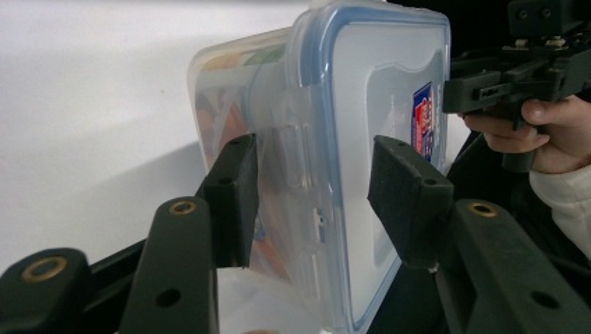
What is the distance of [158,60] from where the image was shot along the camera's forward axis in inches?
7.25

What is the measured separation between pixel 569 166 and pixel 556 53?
4.50 inches

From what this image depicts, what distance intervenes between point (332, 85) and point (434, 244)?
2.17 inches

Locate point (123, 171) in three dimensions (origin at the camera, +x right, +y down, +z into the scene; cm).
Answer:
(-8.3, 0.2, 14.6)

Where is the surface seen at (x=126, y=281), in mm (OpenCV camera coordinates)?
(-39, 26, 69)

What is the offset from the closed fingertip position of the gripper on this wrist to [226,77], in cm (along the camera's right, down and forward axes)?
(-3.3, -3.3, 1.7)

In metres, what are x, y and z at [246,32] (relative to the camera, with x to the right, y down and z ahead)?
(-0.041, -0.112, 0.249)

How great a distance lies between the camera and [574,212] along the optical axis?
29.2cm

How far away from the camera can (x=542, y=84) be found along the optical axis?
0.20m

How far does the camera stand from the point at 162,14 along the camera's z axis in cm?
20.1

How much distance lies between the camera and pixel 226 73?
0.409 ft

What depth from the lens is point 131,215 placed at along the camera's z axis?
5.53 inches

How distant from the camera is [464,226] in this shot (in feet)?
0.22

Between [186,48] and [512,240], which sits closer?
[512,240]

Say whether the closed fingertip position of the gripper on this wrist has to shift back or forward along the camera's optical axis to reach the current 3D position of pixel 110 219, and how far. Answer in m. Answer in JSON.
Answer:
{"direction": "forward", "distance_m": 0.027}

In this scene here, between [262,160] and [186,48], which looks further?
[186,48]

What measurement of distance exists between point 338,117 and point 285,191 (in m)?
0.03

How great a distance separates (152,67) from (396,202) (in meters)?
0.16

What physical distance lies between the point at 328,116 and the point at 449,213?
0.04 metres

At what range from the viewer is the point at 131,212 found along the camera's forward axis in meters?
0.14

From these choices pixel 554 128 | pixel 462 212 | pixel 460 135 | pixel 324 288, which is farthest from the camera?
pixel 460 135

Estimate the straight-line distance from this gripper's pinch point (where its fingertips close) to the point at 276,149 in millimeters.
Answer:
12

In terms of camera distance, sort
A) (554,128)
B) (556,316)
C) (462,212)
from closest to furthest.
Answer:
(556,316), (462,212), (554,128)

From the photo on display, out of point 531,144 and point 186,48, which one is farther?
point 531,144

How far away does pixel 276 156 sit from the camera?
11.1 centimetres

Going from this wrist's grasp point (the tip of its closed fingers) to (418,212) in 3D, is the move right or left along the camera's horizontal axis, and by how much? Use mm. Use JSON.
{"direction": "right", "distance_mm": 28}

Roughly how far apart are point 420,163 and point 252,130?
2.51 inches
